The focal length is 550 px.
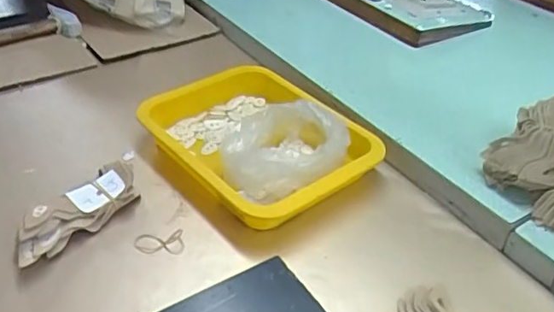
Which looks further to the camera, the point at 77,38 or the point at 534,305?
the point at 77,38

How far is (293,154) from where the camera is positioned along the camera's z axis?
21.99 inches

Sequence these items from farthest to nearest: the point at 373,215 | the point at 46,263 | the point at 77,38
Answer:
1. the point at 77,38
2. the point at 373,215
3. the point at 46,263

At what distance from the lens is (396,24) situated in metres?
0.883

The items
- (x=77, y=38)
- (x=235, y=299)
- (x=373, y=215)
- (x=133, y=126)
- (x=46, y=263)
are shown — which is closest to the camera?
(x=235, y=299)

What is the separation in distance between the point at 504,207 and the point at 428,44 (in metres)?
0.367

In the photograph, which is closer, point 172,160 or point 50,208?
point 50,208

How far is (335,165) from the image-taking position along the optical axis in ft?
1.894

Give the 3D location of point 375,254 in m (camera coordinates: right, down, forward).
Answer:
(0.095, 0.095, 0.537)

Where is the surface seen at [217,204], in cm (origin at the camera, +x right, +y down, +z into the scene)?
(-6.1, 5.0, 56.8)

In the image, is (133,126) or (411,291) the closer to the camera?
(411,291)

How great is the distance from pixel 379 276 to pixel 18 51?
0.605 meters

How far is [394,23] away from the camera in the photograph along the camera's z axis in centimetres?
88.7

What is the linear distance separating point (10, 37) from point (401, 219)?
0.636 m

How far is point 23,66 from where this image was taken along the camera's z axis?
787 mm

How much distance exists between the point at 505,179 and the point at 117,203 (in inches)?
15.64

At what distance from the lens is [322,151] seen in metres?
0.581

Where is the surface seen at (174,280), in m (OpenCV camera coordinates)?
(-0.092, 0.112, 0.499)

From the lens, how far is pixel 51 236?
52.1 centimetres

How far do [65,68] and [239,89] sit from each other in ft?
0.871

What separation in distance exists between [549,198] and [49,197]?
1.630 ft

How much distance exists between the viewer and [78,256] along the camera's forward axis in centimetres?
53.1

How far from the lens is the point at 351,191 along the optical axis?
23.25 inches
